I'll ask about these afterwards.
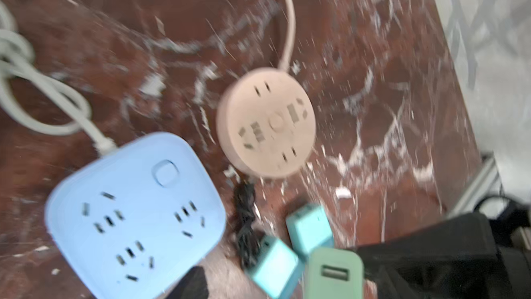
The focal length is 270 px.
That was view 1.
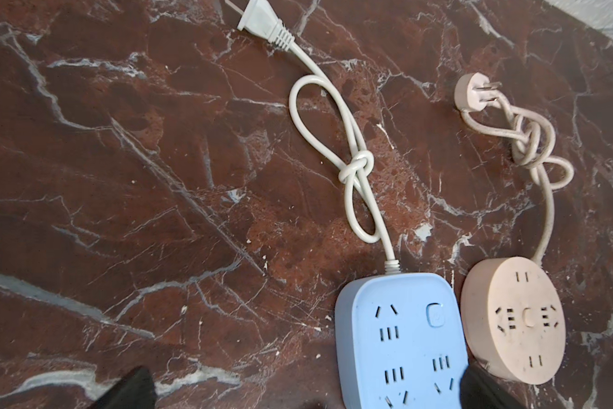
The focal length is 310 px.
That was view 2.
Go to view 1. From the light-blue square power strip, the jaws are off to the right as seen in the photo.
